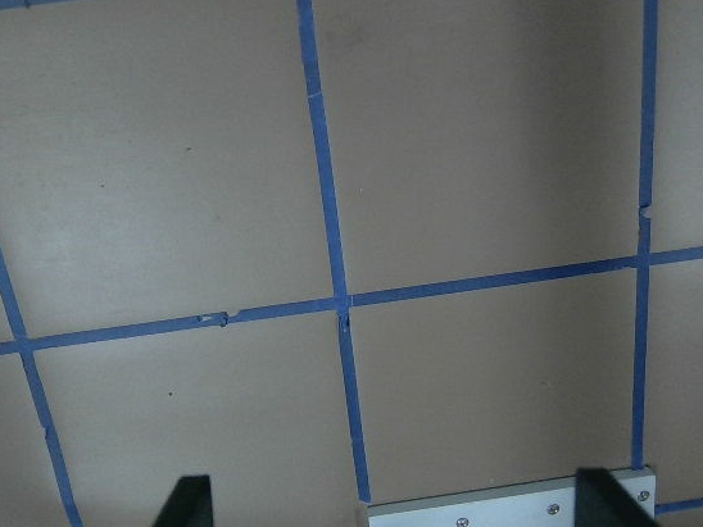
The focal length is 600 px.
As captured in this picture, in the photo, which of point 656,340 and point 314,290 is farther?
point 656,340

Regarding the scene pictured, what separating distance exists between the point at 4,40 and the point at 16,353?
22.8 centimetres

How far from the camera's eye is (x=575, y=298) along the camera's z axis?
1.557 feet

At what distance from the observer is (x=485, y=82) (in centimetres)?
42.3

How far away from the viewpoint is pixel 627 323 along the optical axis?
0.484m

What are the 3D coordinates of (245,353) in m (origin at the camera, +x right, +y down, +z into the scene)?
(-0.083, 0.071, 0.468)

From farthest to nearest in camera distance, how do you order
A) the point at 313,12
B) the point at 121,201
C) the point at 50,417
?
1. the point at 50,417
2. the point at 121,201
3. the point at 313,12

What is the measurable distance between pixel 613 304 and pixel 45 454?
0.476 meters

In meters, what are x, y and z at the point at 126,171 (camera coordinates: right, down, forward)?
(-0.160, -0.066, 0.422)

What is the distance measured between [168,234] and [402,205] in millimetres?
173

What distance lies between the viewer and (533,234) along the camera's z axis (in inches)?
18.00

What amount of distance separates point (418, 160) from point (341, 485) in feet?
0.923

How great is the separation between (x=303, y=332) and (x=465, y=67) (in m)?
0.229

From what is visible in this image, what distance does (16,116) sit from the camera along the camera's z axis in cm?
40.7

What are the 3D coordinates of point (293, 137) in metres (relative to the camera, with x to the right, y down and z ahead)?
(-0.041, -0.089, 0.424)

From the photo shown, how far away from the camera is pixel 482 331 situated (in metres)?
0.477

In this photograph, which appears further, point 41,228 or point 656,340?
point 656,340

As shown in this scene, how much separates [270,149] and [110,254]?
0.464ft

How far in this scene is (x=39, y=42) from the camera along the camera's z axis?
39.5 cm

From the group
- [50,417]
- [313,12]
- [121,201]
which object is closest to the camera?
[313,12]

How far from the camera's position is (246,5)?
1.305 feet

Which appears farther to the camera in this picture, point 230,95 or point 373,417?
point 373,417

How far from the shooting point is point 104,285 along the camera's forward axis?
0.445 metres
